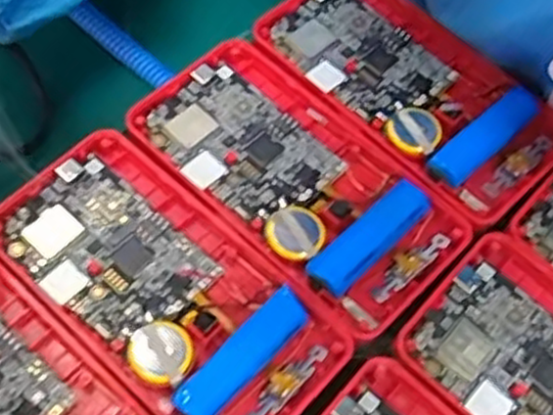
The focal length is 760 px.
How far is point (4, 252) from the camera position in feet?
0.81

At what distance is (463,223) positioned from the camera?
0.27m

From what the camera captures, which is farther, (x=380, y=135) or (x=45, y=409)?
(x=380, y=135)

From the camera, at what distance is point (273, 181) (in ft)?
0.90

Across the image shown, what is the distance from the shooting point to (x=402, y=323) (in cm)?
25.2

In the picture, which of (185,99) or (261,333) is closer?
(261,333)

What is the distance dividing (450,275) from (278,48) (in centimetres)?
11.4

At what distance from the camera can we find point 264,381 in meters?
0.24

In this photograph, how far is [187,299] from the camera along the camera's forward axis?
9.71 inches

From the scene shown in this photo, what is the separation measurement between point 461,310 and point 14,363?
14.8 cm

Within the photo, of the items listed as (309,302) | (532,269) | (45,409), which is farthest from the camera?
(532,269)

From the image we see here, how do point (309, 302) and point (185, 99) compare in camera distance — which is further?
point (185, 99)

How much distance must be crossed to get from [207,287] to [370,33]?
0.429 ft

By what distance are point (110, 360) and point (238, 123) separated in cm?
10.2

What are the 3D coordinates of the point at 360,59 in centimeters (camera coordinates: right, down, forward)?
(3.3, -5.9, 30.7)

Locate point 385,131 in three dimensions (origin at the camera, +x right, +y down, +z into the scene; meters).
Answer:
(0.040, -0.028, 0.290)

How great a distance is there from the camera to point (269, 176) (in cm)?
27.5

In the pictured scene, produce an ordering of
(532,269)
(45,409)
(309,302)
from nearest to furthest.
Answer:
(45,409) < (309,302) < (532,269)

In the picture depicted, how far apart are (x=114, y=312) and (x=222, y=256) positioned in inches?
1.63

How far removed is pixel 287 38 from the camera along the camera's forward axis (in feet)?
1.01

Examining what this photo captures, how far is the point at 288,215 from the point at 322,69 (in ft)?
0.23

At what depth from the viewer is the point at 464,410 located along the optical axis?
0.809 feet

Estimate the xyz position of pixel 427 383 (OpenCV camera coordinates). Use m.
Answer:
(0.048, 0.057, 0.249)
